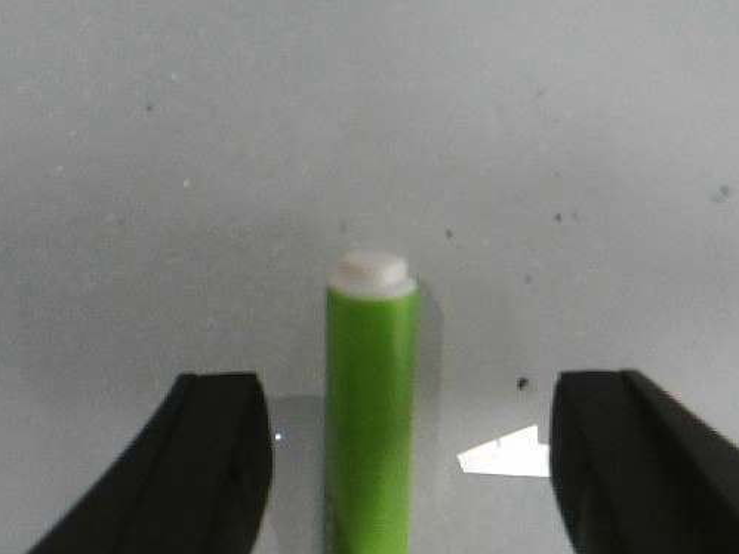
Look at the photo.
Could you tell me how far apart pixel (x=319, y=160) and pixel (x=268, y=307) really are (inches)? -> 1
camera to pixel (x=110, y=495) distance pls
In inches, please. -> 3
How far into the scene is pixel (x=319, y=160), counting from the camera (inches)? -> 5
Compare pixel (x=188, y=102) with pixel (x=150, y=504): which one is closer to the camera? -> pixel (x=150, y=504)
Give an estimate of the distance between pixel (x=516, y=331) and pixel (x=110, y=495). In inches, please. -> 3
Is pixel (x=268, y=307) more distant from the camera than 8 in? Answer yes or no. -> no
